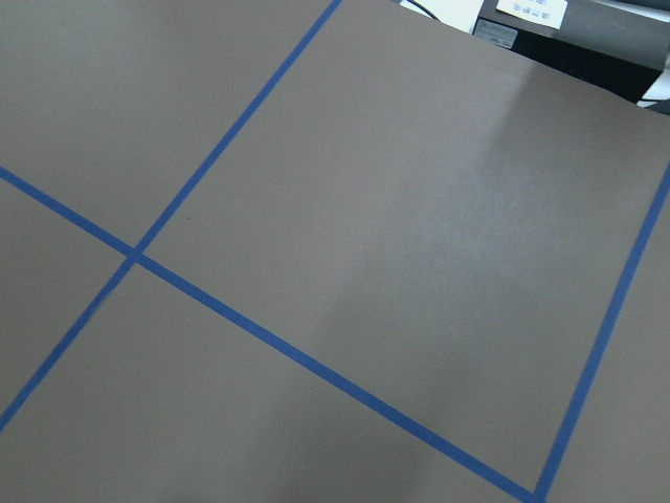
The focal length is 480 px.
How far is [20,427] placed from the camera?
40.5cm

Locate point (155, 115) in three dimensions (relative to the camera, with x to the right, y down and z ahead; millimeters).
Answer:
(-192, -143, 516)

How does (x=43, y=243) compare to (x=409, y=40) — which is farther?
(x=409, y=40)

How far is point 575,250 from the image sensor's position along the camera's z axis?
1.488ft

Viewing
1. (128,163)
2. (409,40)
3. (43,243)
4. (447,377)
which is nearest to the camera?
(447,377)

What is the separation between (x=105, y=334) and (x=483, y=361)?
33.5 cm

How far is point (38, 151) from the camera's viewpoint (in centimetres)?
50.2

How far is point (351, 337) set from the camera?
1.404 ft

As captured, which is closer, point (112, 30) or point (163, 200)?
point (163, 200)

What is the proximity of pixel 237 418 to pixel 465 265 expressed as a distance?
9.61 inches

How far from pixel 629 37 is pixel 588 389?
453 millimetres

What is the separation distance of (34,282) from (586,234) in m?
0.523

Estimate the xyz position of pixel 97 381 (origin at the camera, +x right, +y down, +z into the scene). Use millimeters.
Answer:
(-205, 114, 417)

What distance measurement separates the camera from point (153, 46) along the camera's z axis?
55.1cm

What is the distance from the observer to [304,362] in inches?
16.58

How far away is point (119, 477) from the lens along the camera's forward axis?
39.0 centimetres

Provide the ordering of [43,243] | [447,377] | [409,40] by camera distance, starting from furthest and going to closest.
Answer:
1. [409,40]
2. [43,243]
3. [447,377]

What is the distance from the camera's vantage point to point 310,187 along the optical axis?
1.584 ft

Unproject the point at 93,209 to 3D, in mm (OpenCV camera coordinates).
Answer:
(-239, -40, 477)

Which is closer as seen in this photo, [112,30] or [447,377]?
[447,377]

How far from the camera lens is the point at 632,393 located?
406mm

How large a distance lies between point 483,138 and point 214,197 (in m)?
0.281
